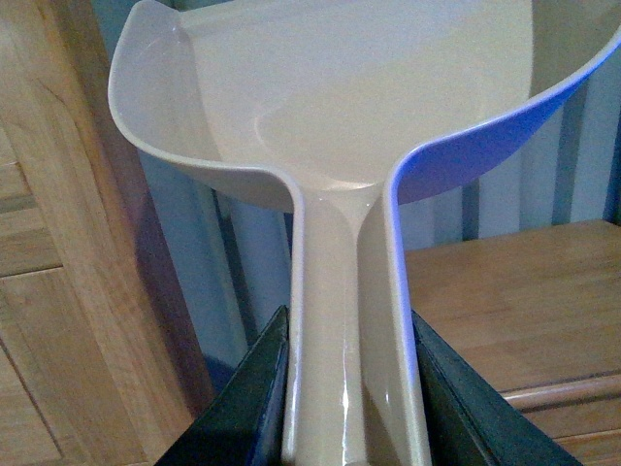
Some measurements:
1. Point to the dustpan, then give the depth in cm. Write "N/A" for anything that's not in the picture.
(369, 86), 19.9cm
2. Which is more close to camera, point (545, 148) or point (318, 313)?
point (318, 313)
